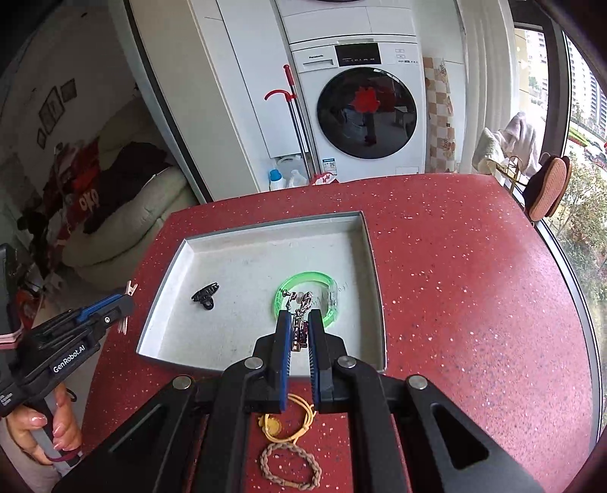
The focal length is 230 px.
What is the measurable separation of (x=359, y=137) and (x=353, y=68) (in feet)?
1.22

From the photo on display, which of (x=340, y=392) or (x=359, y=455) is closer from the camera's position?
(x=359, y=455)

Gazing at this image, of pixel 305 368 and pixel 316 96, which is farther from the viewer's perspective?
pixel 316 96

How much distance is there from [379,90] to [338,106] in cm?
21.8

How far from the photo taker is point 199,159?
3.069 ft

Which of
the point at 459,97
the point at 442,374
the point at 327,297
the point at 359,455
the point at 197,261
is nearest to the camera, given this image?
the point at 359,455

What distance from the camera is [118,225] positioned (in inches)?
32.34

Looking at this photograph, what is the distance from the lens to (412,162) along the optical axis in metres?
1.08

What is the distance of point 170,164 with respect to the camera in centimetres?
112.6

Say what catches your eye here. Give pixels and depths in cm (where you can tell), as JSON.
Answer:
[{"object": "red table", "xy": [474, 288], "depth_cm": 22.1}, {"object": "green bangle", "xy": [326, 300]}, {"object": "braided bracelet", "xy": [290, 467]}, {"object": "small dangling metal ornament", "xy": [302, 315]}, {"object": "yellow cord tie", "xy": [292, 421]}]

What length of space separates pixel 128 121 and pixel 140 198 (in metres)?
0.77

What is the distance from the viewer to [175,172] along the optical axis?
99.6 centimetres

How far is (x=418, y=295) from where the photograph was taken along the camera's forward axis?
241mm

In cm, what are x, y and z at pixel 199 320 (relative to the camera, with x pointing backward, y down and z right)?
(-28.6, 8.2, -13.1)

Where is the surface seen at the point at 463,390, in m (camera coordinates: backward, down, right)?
(-0.156, 0.128, 0.161)

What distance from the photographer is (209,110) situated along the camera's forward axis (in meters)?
0.75

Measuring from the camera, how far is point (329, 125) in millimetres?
1013

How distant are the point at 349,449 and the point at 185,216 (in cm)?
53.2
